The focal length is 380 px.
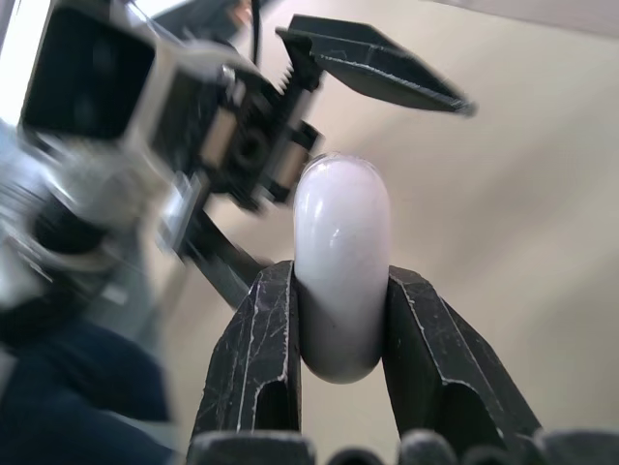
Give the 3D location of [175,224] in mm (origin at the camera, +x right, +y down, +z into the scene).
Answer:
(-52, -4, 144)

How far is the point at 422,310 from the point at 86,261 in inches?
11.24

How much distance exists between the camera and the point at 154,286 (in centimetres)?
37.5

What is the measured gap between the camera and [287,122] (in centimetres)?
14.9

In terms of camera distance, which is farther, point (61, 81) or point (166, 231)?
point (166, 231)

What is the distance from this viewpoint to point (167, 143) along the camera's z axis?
0.140 metres

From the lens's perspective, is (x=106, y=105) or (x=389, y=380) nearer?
(x=389, y=380)

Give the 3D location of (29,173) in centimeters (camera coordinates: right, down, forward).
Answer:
(-17.3, -3.7, 23.0)

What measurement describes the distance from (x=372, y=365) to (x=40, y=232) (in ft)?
0.845

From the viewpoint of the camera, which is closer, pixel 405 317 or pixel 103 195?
pixel 405 317

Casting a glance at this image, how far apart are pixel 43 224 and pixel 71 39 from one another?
186 millimetres

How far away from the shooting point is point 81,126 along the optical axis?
0.393 feet

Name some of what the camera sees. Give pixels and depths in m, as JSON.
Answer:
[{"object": "earbud case", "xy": [341, 263], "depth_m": 0.075}]

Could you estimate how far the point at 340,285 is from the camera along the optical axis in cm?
7.6

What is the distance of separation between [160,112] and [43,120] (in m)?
0.038

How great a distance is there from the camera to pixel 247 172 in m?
0.153

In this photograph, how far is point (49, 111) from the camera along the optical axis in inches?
4.34

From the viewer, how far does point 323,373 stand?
0.082m
